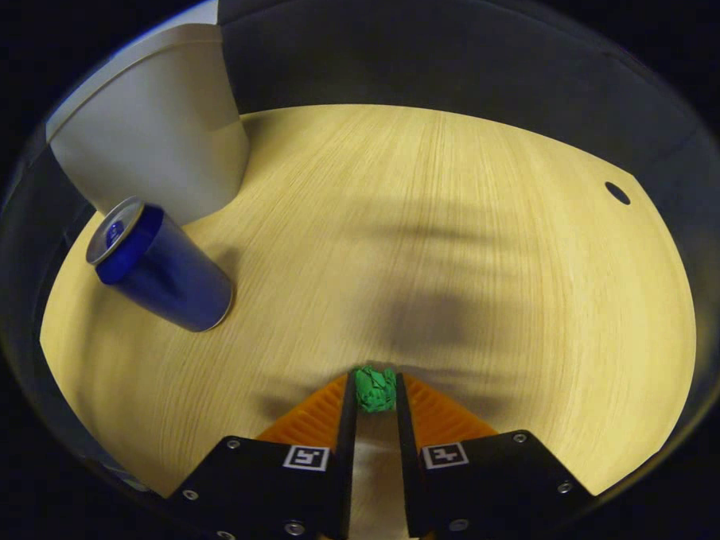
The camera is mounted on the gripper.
Let me know whether the point at (203, 294) is farther from the camera than 6 cm.
Answer: Yes
Less than 40 cm from the camera: is that where the point at (372, 293) is?
Answer: Yes
What's the straight distance from the point at (210, 302) over to the crumpled paper @ (375, 387) in cm? Answer in a sentence.
Answer: The straight-line distance between the point at (210, 302) and the crumpled paper @ (375, 387) is 11.8 cm.
Along the optical axis, what's the offset from the point at (464, 438) to the crumpled paper @ (375, 387) in cm? Answer in a sentence.
Answer: From the camera, the crumpled paper @ (375, 387) is more distant than the point at (464, 438) by 5.6 cm.
